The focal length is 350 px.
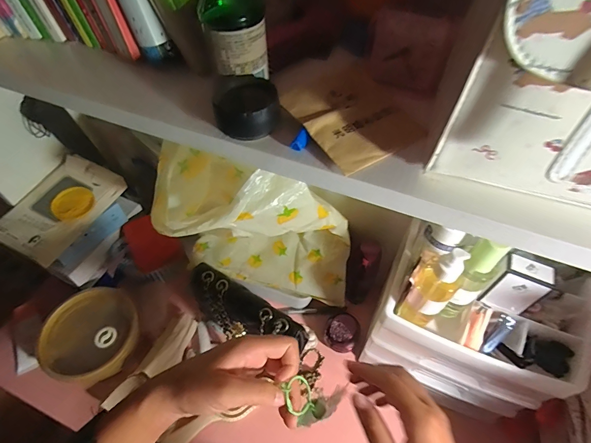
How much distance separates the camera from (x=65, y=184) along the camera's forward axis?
60.1 centimetres

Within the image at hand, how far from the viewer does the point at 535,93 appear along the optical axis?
16.5 centimetres

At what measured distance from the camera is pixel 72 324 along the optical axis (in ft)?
1.992

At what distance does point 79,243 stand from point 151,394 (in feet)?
1.433

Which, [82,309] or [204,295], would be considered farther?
[82,309]

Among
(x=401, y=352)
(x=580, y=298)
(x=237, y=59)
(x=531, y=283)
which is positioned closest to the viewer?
(x=237, y=59)

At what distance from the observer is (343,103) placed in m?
0.254

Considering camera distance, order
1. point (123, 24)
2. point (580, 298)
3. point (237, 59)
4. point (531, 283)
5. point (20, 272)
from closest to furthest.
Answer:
point (237, 59)
point (123, 24)
point (531, 283)
point (580, 298)
point (20, 272)

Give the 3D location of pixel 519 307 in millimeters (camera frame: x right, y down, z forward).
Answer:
(268, 102, 415)

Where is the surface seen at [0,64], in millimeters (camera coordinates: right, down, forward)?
(-289, -154, 339)

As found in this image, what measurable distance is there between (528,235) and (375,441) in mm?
184

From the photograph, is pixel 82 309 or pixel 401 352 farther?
pixel 82 309

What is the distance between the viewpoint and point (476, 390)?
1.603 feet

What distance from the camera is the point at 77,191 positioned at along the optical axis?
0.599m

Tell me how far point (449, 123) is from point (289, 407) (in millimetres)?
245

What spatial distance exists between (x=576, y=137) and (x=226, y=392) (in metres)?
0.272

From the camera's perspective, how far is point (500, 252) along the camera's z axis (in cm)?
36.6

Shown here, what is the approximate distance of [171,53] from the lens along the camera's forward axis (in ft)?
0.968

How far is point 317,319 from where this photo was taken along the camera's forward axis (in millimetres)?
667

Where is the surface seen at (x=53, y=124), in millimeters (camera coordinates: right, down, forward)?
(-384, -154, 551)

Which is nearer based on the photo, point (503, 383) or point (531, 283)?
point (531, 283)

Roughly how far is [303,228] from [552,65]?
301mm

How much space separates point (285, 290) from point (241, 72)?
0.453m
